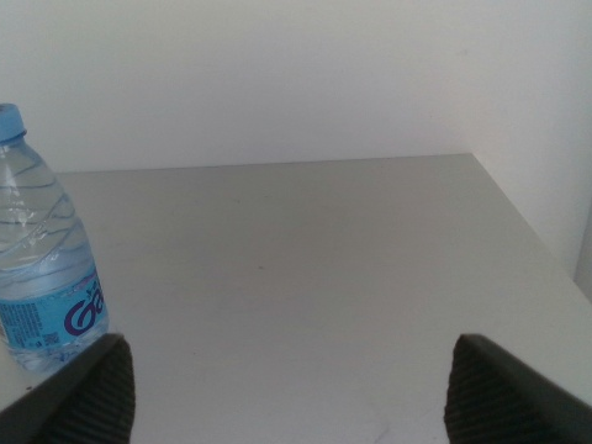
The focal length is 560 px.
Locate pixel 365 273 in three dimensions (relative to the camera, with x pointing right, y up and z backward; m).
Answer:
(0.055, -0.041, -0.450)

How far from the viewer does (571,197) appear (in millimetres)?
696

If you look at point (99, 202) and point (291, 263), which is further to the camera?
point (99, 202)

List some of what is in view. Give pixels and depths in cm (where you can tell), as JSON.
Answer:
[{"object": "water bottle", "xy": [27, 254]}, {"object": "table", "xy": [301, 259], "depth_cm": 46.6}]

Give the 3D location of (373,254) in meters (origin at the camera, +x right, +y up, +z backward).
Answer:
(0.065, -0.027, -0.474)

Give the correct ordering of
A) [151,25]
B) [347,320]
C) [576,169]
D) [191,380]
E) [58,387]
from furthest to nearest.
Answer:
[576,169] > [151,25] > [347,320] > [191,380] > [58,387]

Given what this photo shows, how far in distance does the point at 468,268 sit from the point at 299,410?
20.0 cm

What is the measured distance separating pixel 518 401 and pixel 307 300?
1.075 feet

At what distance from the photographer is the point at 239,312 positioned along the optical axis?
0.405 m

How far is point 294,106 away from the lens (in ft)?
2.024

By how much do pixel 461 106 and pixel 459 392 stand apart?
22.01 inches

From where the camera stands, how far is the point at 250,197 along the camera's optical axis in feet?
1.868

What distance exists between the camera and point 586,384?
0.344 metres

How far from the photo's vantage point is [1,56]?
570 millimetres

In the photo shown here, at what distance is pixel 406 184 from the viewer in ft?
1.955

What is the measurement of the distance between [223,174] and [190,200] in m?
0.071

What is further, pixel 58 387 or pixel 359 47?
pixel 359 47

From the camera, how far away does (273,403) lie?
12.95 inches
